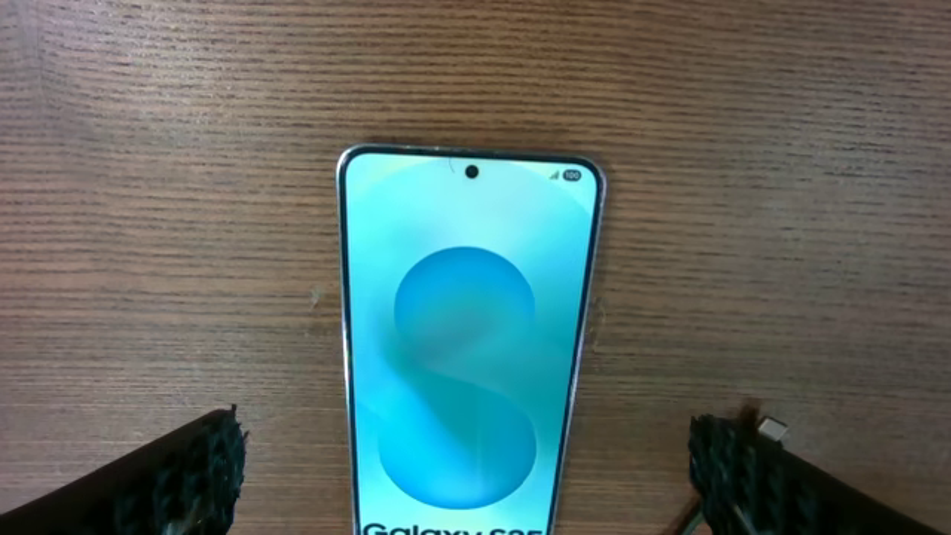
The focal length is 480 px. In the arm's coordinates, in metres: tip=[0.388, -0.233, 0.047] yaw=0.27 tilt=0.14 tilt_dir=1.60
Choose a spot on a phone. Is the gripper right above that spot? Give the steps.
Phone: at (474, 327)
Going straight down, the gripper lands at: (467, 330)
Error right in the picture: about 0.001 m
Error up in the picture: about 0.002 m
Picture right, in the arm's axes = (cos(yaw), sin(yaw)) = (cos(0.27), sin(0.27)) = (0.964, 0.267)
Picture up, in the arm's axes = (-sin(yaw), cos(yaw)) = (-0.267, 0.964)
Move = error right * picture right + error up * picture up = 0.001 * (0.964, 0.267) + 0.002 * (-0.267, 0.964) = (0.000, 0.002) m
Goal = tip + move = (0.388, -0.233) + (0.000, 0.002) = (0.388, -0.231) m
Distance to move = sqrt(0.000^2 + 0.002^2) = 0.002 m
Lined up (within 0.02 m)? 0.002 < 0.02, so yes
